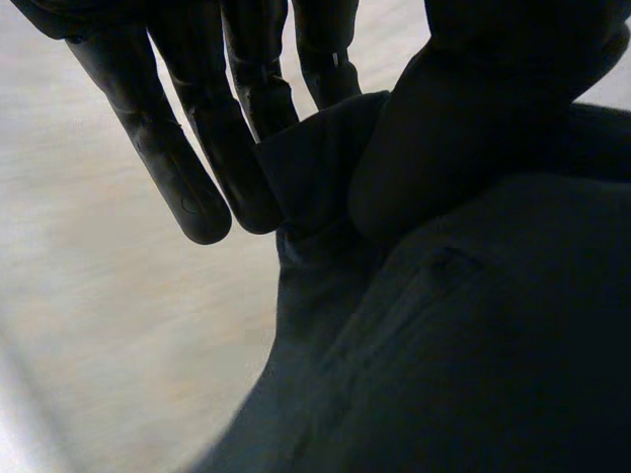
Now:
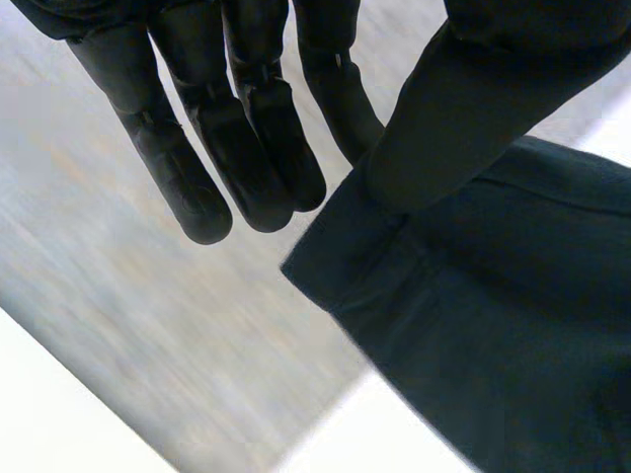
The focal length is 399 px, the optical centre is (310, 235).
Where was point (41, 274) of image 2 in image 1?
[97, 390]
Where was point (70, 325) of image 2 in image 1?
[116, 458]
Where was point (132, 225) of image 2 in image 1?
[205, 341]
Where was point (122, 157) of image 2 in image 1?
[206, 264]
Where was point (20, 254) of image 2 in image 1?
[82, 363]
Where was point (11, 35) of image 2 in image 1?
[125, 144]
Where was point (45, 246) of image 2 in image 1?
[109, 356]
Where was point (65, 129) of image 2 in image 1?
[154, 231]
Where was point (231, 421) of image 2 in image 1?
out of view
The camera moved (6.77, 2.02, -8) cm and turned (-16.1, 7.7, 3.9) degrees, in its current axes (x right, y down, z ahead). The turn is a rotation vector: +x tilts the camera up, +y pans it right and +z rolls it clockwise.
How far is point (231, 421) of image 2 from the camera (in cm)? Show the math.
In image 1: out of view, so can't triangulate
Estimated depth ≈ 64.2 cm
